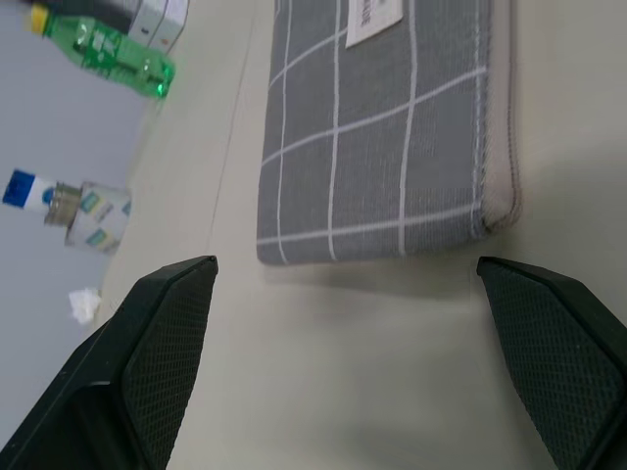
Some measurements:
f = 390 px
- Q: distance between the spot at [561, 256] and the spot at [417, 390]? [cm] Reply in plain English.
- Estimated: 5.2cm.
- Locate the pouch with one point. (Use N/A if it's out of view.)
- [381, 136]
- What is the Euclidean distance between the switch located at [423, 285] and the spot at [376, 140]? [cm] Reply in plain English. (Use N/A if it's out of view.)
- N/A
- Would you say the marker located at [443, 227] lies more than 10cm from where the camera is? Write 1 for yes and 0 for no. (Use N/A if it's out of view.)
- N/A
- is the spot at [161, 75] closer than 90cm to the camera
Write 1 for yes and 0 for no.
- 1
